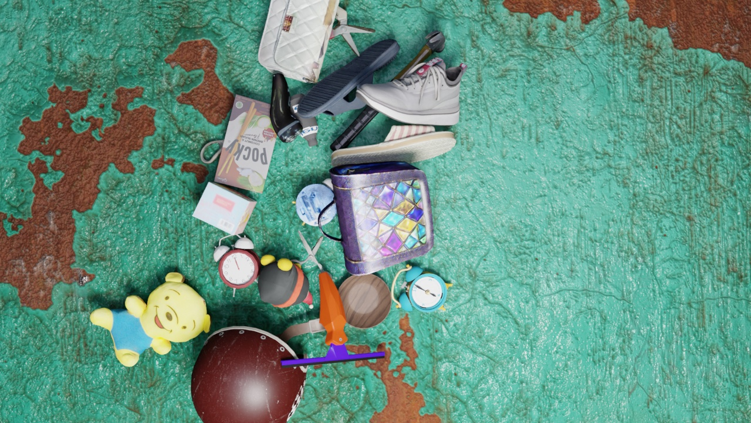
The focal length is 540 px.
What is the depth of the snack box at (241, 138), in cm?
113.7
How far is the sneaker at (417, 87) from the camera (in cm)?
106.3
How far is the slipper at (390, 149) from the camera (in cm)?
112.5
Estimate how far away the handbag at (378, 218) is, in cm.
109.0
